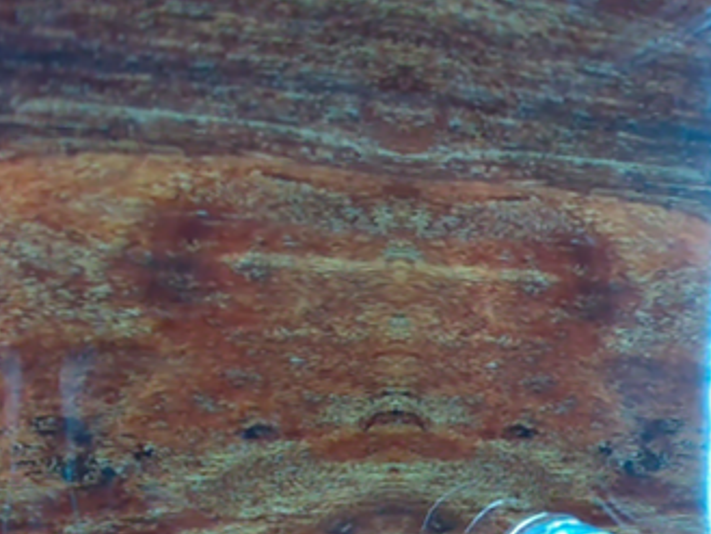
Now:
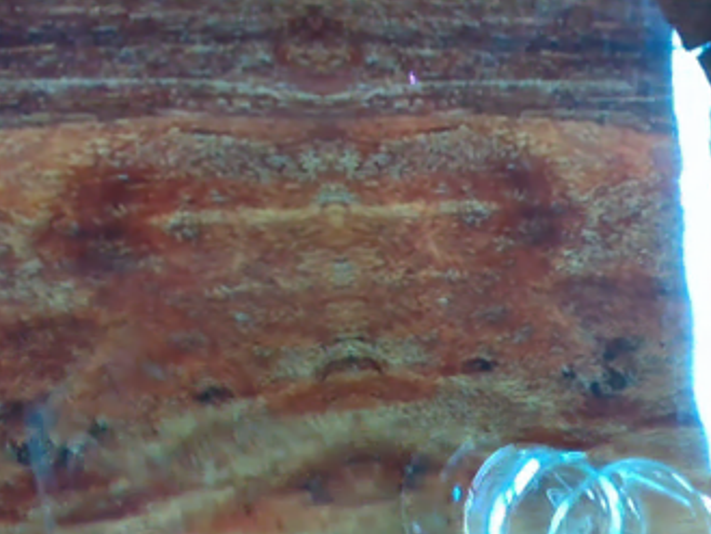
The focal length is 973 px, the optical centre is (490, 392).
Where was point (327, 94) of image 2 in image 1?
[407, 152]
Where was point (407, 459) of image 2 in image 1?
[436, 515]
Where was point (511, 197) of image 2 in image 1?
[571, 271]
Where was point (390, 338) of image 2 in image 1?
[436, 396]
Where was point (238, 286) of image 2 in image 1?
[298, 330]
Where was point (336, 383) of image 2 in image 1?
[378, 434]
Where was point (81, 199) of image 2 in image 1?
[157, 230]
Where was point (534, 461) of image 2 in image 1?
[563, 532]
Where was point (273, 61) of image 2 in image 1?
[359, 115]
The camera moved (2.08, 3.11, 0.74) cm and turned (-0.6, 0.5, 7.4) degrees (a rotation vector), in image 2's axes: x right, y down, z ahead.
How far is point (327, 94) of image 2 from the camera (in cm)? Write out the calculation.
Match in image 1: (407, 152)
Lens distortion: small
With the camera's turn undone = (407, 152) rotated by (0.6, -0.5, -7.4) degrees = (367, 154)
Disparity in y = 154 - 94 = 60 px
Pixels from centre = 154 - 392 = -238 px
Depth = (focal length * move down - pixels from centre * move ahead) / disparity = (973 * 3.11 - (-238) * 0.74) / 60 = (3026.03 - (-176.12)) / 60 = 3202.15 / 60 = 53.4 cm
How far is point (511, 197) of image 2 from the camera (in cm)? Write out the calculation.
Match in image 1: (571, 271)
Lens distortion: small
With the camera's turn undone = (571, 271) rotated by (0.6, -0.5, -7.4) degrees = (546, 252)
Disparity in y = 252 - 197 = 55 px
Pixels from centre = 252 - 392 = -140 px
Depth = (focal length * move down - pixels from centre * move ahead) / disparity = (973 * 3.11 - (-140) * 0.74) / 55 = (3026.03 - (-103.6)) / 55 = 3129.63 / 55 = 56.9 cm
